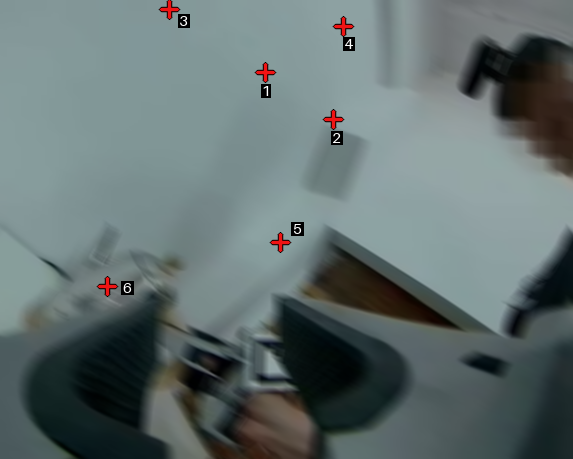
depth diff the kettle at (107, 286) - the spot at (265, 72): -0.231 m
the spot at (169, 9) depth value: 0.236 m
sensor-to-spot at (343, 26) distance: 0.577 m
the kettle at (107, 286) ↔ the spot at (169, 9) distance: 0.455 m
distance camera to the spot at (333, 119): 0.755 m
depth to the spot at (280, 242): 0.703 m
